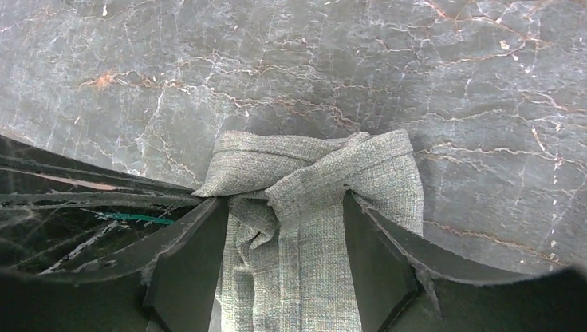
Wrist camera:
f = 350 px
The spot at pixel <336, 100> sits 17 centimetres from the camera.
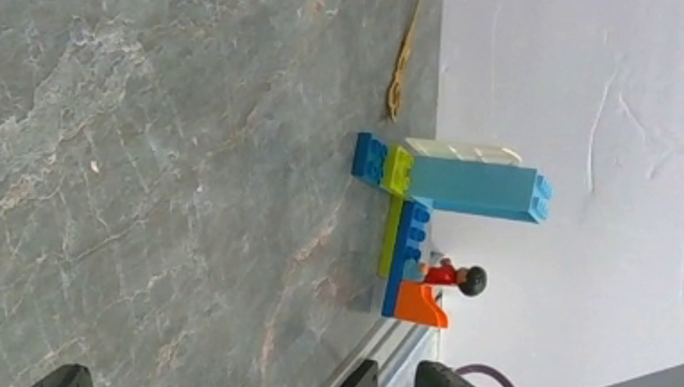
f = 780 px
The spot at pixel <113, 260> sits 32 centimetres from the camera.
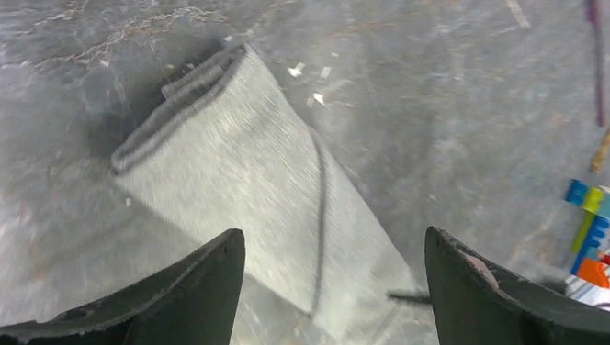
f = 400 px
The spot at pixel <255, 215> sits 24 centimetres from the camera.
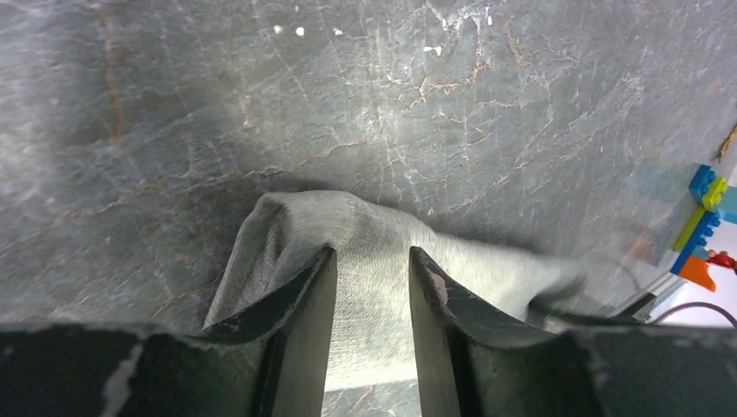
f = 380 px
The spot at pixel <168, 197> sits 11 centimetres from the camera.
